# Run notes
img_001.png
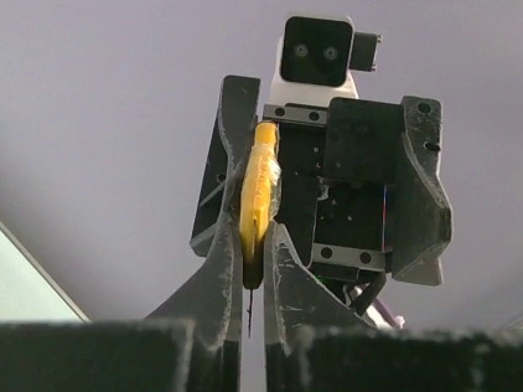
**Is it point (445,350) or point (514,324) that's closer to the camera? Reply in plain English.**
From the camera's viewpoint, the closer of point (445,350) and point (514,324) is point (445,350).

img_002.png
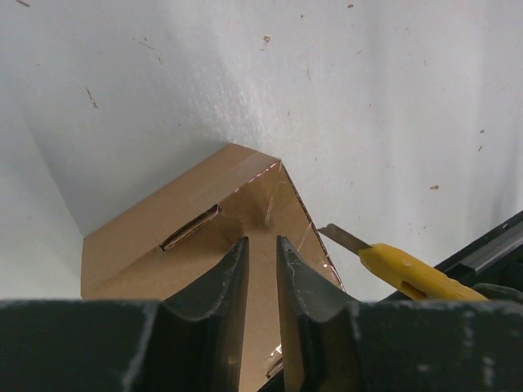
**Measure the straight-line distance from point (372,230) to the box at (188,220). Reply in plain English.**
The actual distance between point (372,230) and the box at (188,220) is close to 194 mm.

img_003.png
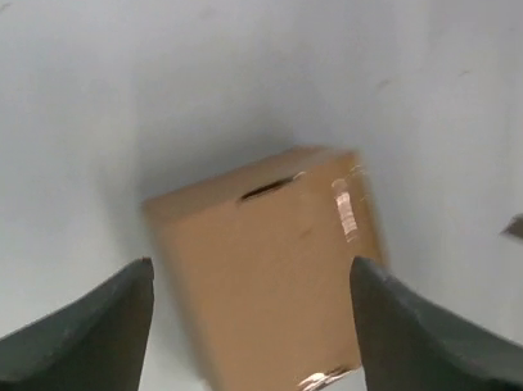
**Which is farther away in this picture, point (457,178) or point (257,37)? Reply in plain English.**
From the camera's viewpoint, the farther of point (457,178) and point (257,37) is point (457,178).

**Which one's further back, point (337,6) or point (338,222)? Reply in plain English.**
Ranking point (337,6) and point (338,222) by depth, the farther comes out as point (337,6).

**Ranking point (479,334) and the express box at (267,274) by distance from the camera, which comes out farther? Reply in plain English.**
Between the express box at (267,274) and point (479,334), the one that lies farther from the camera is the express box at (267,274).

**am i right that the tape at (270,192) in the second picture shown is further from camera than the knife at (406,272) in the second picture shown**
Yes.

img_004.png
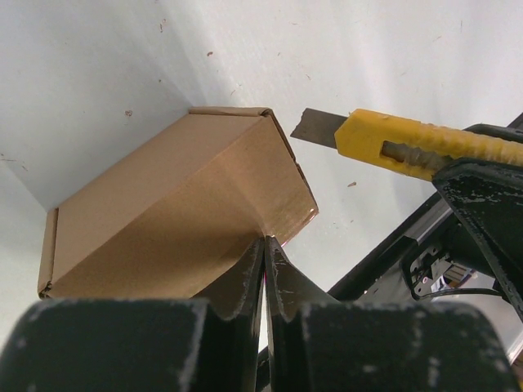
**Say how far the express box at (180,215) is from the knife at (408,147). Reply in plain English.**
Going straight from the express box at (180,215) to the knife at (408,147) covers 88 mm.

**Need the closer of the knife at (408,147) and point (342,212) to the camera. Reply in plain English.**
Comparing how far the knife at (408,147) and point (342,212) are from the camera, the nearer is the knife at (408,147).

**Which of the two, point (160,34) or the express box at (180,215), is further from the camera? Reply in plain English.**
Between point (160,34) and the express box at (180,215), the object deeper in the scene is point (160,34).

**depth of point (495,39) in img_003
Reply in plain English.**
The camera sees point (495,39) in img_003 at a depth of 357 mm.

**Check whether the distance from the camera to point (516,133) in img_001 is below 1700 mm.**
Yes.

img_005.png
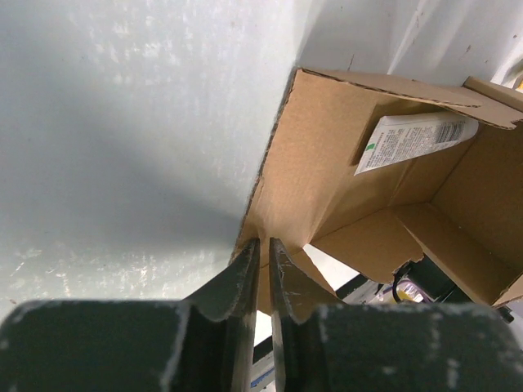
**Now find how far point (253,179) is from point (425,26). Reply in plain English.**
Between point (425,26) and point (253,179), the distance is 97 mm.

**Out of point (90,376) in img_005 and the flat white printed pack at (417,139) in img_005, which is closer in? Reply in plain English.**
In the depth comparison of point (90,376) in img_005 and the flat white printed pack at (417,139) in img_005, the closer one is point (90,376) in img_005.

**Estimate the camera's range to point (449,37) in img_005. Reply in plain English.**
The range from the camera to point (449,37) in img_005 is 151 mm.

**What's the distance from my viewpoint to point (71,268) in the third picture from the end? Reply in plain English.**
Measured from the camera, point (71,268) in the third picture from the end is 258 mm away.

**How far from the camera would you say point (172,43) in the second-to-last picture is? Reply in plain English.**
The distance between the lens and point (172,43) in the second-to-last picture is 203 mm.

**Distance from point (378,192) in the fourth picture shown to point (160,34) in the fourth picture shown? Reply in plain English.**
The distance separating point (160,34) in the fourth picture shown and point (378,192) in the fourth picture shown is roughly 259 mm.

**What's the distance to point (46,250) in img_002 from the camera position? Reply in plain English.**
Seen from the camera, point (46,250) in img_002 lies at a depth of 168 mm.

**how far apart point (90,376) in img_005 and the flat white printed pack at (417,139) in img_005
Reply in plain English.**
Straight-line distance, point (90,376) in img_005 to the flat white printed pack at (417,139) in img_005: 177 mm.

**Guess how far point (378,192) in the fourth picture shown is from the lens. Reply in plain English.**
The range from the camera to point (378,192) in the fourth picture shown is 347 mm.

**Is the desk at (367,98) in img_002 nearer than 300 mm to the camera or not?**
Yes.

